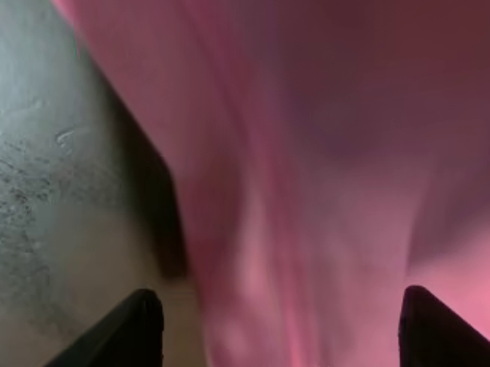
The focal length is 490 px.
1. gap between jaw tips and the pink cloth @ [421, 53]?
From the end effector fingertips to the pink cloth @ [421, 53] it is 5.7 cm.
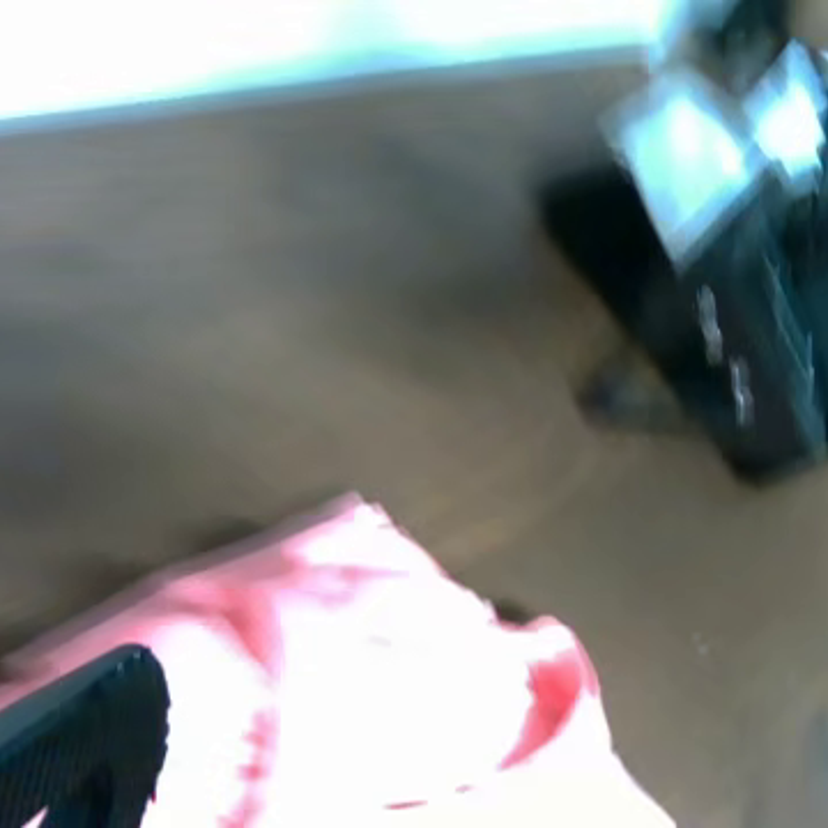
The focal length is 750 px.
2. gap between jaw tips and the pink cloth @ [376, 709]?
From the end effector fingertips to the pink cloth @ [376, 709] it is 23.7 cm.
